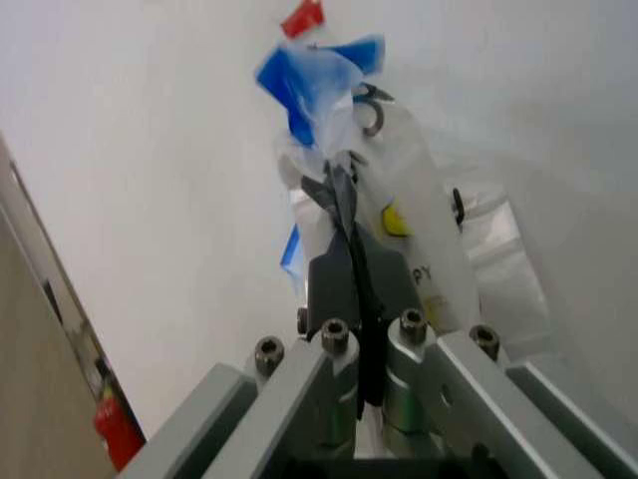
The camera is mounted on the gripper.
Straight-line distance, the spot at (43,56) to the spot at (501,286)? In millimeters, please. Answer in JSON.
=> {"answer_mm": 892}
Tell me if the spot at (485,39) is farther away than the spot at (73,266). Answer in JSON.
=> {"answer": false}
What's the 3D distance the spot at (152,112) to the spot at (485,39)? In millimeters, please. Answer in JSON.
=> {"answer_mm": 525}
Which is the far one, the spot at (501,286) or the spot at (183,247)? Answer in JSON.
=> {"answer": "spot at (183,247)"}
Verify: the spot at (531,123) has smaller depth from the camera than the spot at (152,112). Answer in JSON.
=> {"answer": true}
